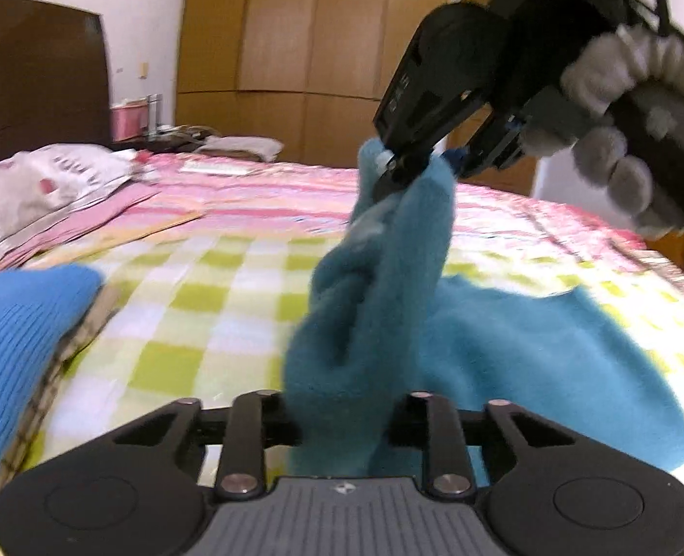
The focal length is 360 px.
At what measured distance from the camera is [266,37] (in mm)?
1820

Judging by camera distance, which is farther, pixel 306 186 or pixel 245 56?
pixel 245 56

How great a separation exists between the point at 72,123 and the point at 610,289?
5.049ft

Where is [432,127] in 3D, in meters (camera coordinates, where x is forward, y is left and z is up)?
(0.157, -0.043, 0.071)

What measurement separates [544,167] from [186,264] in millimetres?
3265

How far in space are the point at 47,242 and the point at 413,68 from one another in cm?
59.6

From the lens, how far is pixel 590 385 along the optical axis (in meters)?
0.252

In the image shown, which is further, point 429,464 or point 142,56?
point 142,56

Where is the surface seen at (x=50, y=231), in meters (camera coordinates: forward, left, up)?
(0.460, 0.487, 0.084)

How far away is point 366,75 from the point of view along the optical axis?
197.3 cm

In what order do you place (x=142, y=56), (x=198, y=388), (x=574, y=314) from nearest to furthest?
(x=198, y=388)
(x=574, y=314)
(x=142, y=56)

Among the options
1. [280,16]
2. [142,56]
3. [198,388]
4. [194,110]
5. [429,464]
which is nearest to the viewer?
[429,464]

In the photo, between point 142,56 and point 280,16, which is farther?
point 280,16

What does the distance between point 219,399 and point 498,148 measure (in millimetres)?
254

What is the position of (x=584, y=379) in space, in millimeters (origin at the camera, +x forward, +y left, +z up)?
(256, -211, -86)

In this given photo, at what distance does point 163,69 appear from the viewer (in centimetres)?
171.5

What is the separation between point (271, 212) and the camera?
0.706m

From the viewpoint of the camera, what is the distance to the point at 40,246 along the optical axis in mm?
424

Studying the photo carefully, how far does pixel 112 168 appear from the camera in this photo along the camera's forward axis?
2.153ft

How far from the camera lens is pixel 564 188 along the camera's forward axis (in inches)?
100.54

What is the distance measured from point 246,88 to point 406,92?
2.212 metres

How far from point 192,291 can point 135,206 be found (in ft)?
1.531

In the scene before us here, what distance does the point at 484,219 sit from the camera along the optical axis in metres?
0.826
